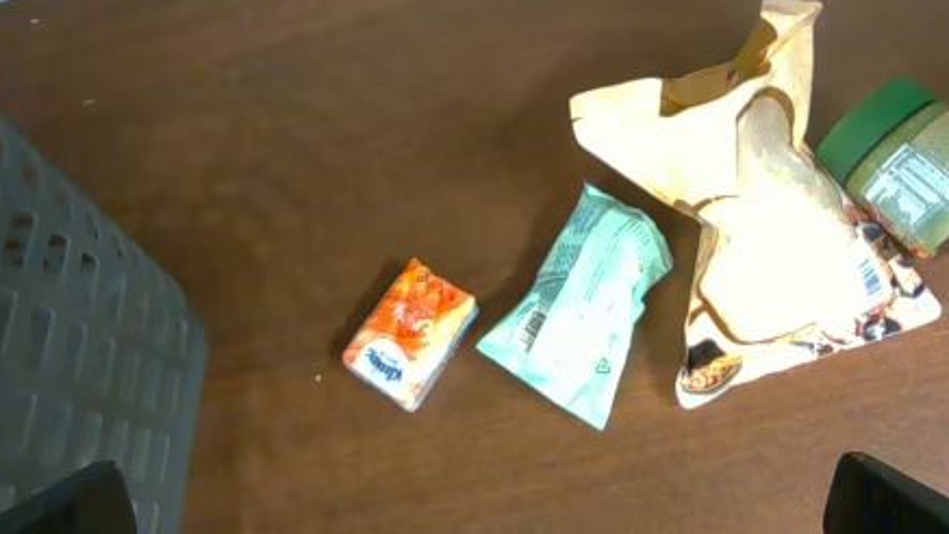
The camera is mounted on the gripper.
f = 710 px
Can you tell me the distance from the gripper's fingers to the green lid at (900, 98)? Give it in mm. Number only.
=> 374
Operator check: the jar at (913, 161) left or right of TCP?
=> right
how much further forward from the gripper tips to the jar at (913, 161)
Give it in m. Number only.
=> 0.273
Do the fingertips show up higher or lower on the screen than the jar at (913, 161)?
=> lower
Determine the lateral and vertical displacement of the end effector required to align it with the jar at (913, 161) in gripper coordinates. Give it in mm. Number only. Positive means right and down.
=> [221, 46]
